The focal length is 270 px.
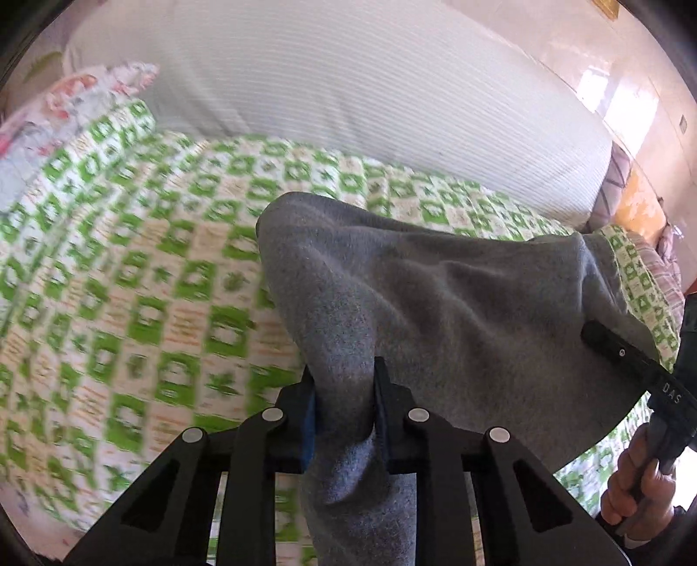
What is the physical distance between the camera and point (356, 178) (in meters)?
0.343

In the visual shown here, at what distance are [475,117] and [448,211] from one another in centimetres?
23.7

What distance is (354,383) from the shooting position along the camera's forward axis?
101 millimetres

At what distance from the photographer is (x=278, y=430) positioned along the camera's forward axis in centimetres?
7.0

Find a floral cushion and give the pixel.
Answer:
(78, 101)

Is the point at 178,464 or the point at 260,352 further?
the point at 260,352

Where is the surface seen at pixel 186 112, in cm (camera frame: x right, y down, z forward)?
(-26.6, -30.4, 31.7)

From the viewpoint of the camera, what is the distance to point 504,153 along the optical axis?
0.421m

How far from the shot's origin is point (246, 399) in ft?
0.548

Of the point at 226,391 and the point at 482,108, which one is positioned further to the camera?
the point at 482,108

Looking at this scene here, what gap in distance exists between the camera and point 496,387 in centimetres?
13.0

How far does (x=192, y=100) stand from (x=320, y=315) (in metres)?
0.445

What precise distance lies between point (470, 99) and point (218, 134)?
443mm

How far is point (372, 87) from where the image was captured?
0.334m

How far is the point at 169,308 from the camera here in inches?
7.36

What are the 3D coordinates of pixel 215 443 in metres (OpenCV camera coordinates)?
(-0.040, 0.046, 0.066)

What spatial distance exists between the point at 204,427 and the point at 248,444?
0.393 ft

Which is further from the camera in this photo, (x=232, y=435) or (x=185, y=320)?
(x=185, y=320)
